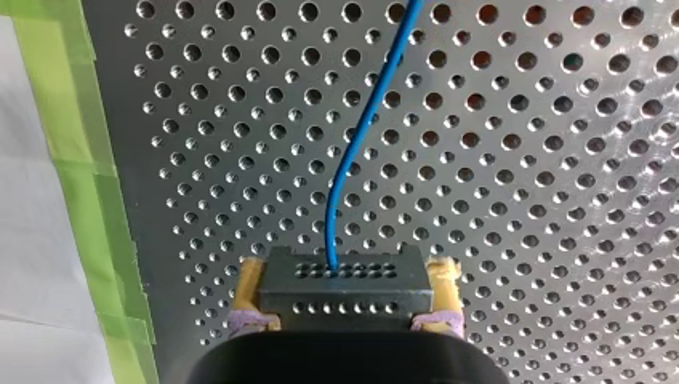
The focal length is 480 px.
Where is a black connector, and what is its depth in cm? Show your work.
Location: (345, 298)
Edge pixels: (258, 288), (431, 288)
Apparent size = 431 − 258 = 173 px
True size ≈ 4.1 cm
Depth = focal length × true size / apparent size = 480 × 4.1 / 173 = 11.4 cm
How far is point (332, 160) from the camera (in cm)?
26.2
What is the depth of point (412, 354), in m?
0.076
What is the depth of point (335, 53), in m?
0.231
